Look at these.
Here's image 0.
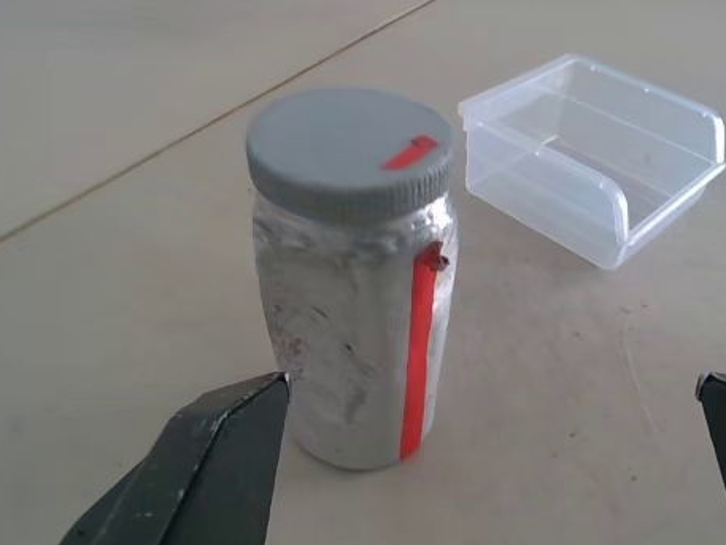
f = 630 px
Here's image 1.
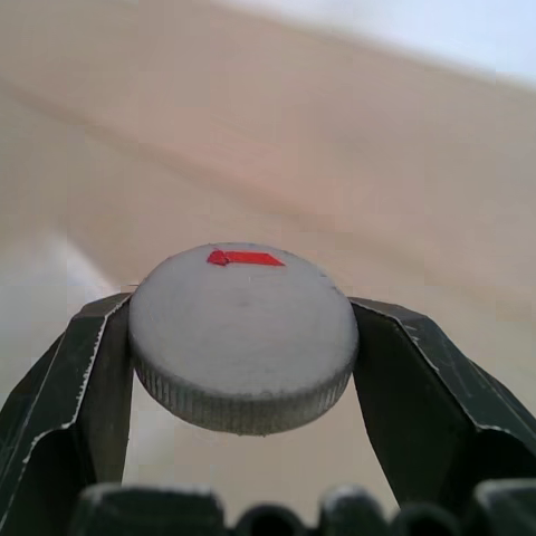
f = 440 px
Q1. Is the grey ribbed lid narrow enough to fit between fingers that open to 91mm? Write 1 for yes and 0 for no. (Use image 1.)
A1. 1

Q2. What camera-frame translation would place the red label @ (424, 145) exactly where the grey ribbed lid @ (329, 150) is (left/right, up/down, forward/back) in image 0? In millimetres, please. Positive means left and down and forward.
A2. (+21, +3, -6)

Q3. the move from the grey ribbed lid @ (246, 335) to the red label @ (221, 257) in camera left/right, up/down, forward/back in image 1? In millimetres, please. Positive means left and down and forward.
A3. (+4, -15, +21)

